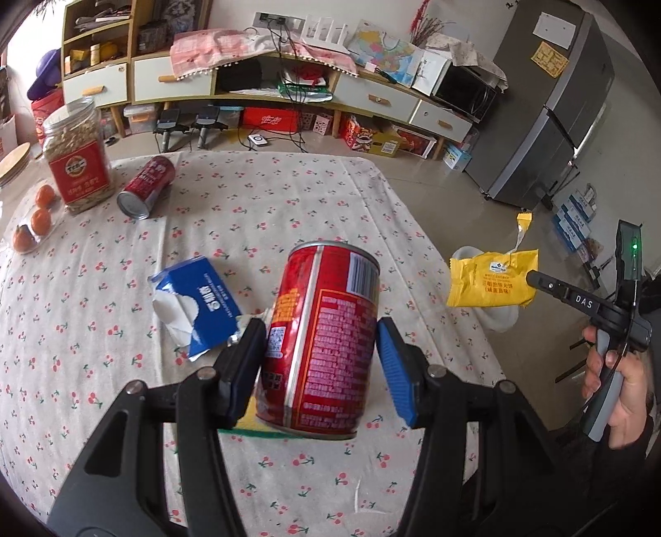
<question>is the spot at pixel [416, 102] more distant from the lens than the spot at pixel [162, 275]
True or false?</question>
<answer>True</answer>
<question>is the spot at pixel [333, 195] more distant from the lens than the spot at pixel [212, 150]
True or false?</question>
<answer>False</answer>
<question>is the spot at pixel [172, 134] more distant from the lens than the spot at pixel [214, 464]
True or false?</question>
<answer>True</answer>
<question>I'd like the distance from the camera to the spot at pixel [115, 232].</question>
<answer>That's 245 millimeters.</answer>
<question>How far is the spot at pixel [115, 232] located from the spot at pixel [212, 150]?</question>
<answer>It comes to 828 millimeters.</answer>
